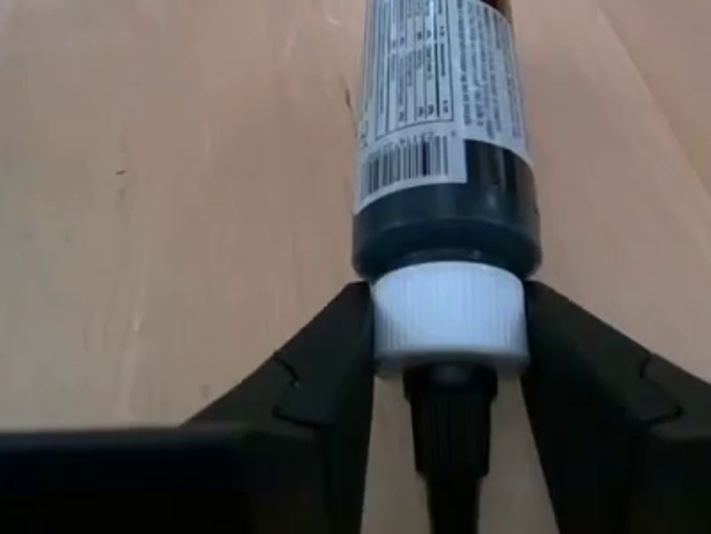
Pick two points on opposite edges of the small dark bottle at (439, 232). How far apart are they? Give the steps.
Real span ≈ 3.2 cm
Opposite edges: (354, 232), (537, 232)
Apparent span = 537 - 354 = 183 px
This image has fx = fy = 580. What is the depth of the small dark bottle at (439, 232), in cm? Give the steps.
Depth = focal length * real span / apparent span = 580 * 3.2 / 183 = 10.1 cm
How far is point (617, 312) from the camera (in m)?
0.115
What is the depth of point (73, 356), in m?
0.127
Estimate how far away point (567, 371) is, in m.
0.078
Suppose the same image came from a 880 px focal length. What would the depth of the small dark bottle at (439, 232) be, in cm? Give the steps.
Depth = focal length * real span / apparent span = 880 * 3.2 / 183 = 15.4 cm
